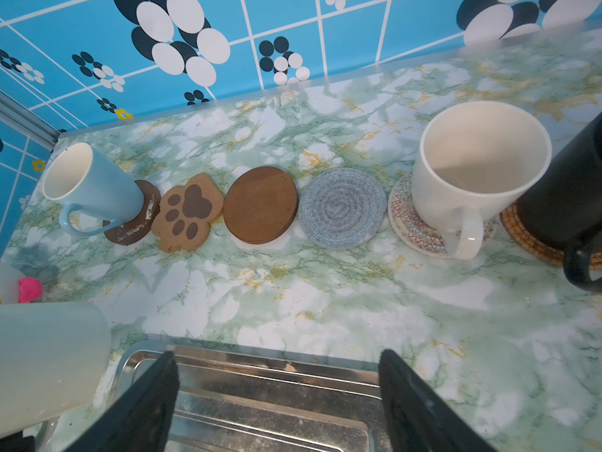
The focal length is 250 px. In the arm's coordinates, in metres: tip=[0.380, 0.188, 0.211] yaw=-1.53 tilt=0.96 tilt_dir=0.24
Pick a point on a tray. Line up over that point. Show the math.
Tray: at (250, 402)
Spot straight below the gripper: (325, 361)
Offset right in the image ≈ -0.083 m
Offset up in the image ≈ -0.037 m
Image right, in the arm's axes = (cos(yaw), sin(yaw)) = (cos(-1.53), sin(-1.53)) = (0.041, -0.999)
Image up, in the arm's axes = (-sin(yaw), cos(yaw)) = (0.999, 0.041)
Move = offset right × image right + offset up × image up = -0.083 × (0.041, -0.999) + (-0.037) × (0.999, 0.041) = (-0.040, 0.081) m
Target = tip + move = (0.380, 0.188) + (-0.040, 0.081) = (0.340, 0.269) m
Distance to move = √((-0.040)² + 0.081²) = 0.090 m
Already lined up (within 0.02 m)? 0.090 ≥ 0.02, so no
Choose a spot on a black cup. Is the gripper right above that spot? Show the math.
Black cup: at (569, 206)
Spot straight below the gripper: (325, 361)
Offset right in the image ≈ 0.211 m
Offset up in the image ≈ 0.105 m
Image right, in the arm's axes = (cos(yaw), sin(yaw)) = (cos(-1.53), sin(-1.53)) = (0.041, -0.999)
Image up, in the arm's axes = (-sin(yaw), cos(yaw)) = (0.999, 0.041)
Move = offset right × image right + offset up × image up = 0.211 × (0.041, -0.999) + 0.105 × (0.999, 0.041) = (0.114, -0.206) m
Target = tip + move = (0.380, 0.188) + (0.114, -0.206) = (0.494, -0.018) m
Distance to move = √(0.114² + (-0.206)²) = 0.235 m
Lined up (within 0.02 m)? 0.235 ≥ 0.02, so no
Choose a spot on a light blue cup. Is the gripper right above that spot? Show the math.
Light blue cup: at (87, 184)
Spot straight below the gripper: (325, 361)
Offset right in the image ≈ -0.279 m
Offset up in the image ≈ 0.192 m
Image right, in the arm's axes = (cos(yaw), sin(yaw)) = (cos(-1.53), sin(-1.53)) = (0.041, -0.999)
Image up, in the arm's axes = (-sin(yaw), cos(yaw)) = (0.999, 0.041)
Move = offset right × image right + offset up × image up = -0.279 × (0.041, -0.999) + 0.192 × (0.999, 0.041) = (0.180, 0.287) m
Target = tip + move = (0.380, 0.188) + (0.180, 0.287) = (0.560, 0.475) m
Distance to move = √(0.180² + 0.287²) = 0.339 m
Lined up (within 0.02 m)? 0.339 ≥ 0.02, so no
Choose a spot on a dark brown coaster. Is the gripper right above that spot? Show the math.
Dark brown coaster: at (260, 201)
Spot straight below the gripper: (325, 361)
Offset right in the image ≈ -0.070 m
Offset up in the image ≈ 0.186 m
Image right, in the arm's axes = (cos(yaw), sin(yaw)) = (cos(-1.53), sin(-1.53)) = (0.041, -0.999)
Image up, in the arm's axes = (-sin(yaw), cos(yaw)) = (0.999, 0.041)
Move = offset right × image right + offset up × image up = -0.070 × (0.041, -0.999) + 0.186 × (0.999, 0.041) = (0.183, 0.078) m
Target = tip + move = (0.380, 0.188) + (0.183, 0.078) = (0.563, 0.266) m
Distance to move = √(0.183² + 0.078²) = 0.199 m
Lined up (within 0.02 m)? 0.199 ≥ 0.02, so no
